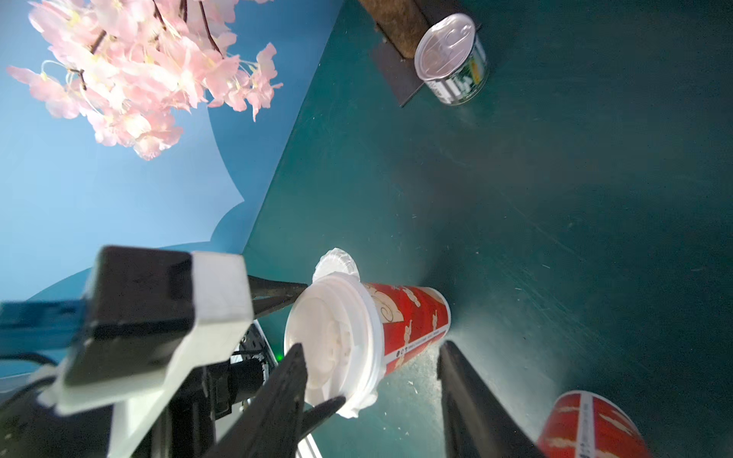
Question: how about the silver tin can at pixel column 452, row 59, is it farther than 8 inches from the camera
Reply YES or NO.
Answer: YES

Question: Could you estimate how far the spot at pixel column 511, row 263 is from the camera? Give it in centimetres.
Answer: 28

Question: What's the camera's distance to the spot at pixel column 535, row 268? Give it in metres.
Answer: 0.26

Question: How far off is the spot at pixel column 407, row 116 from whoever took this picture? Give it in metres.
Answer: 0.40

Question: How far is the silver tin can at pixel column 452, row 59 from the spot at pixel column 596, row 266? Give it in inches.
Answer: 10

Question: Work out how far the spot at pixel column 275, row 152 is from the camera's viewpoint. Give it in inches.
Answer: 25

